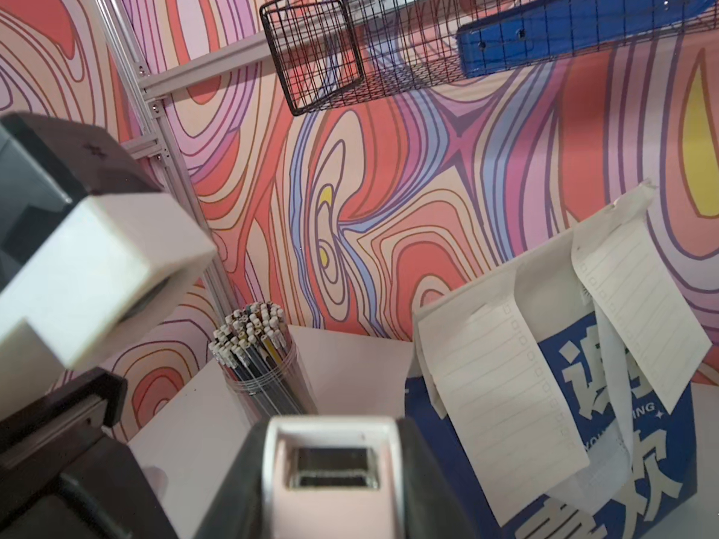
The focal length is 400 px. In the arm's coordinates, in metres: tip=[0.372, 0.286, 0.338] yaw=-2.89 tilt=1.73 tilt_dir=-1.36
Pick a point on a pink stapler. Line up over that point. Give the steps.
Pink stapler: at (333, 514)
Where the gripper would land: (340, 442)
Gap right in the picture ≈ -0.001 m
Gap up in the picture ≈ -0.016 m
Picture right, in the arm's axes = (cos(yaw), sin(yaw)) = (cos(-2.89), sin(-2.89)) = (-0.969, -0.249)
Picture up, in the arm's axes = (-sin(yaw), cos(yaw)) = (0.249, -0.969)
Move = gap right × picture right + gap up × picture up = -0.001 × (-0.969, -0.249) + (-0.016) × (0.249, -0.969) = (-0.003, 0.016) m
Target = tip + move = (0.372, 0.286) + (-0.003, 0.016) = (0.369, 0.302) m
Length of the move = √((-0.003)² + 0.016²) = 0.016 m
Already lined up (within 0.02 m)? 0.016 < 0.02, so yes
